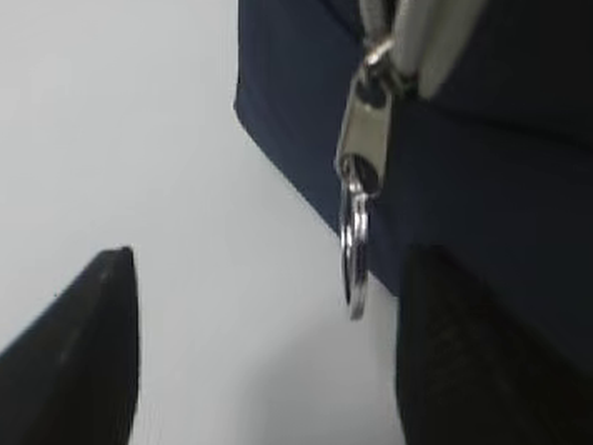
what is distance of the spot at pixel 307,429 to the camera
19.7cm

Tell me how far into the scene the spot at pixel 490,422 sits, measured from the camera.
8.2cm

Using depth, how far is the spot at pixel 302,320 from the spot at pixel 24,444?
13.9cm

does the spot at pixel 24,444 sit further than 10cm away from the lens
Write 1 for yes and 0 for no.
0

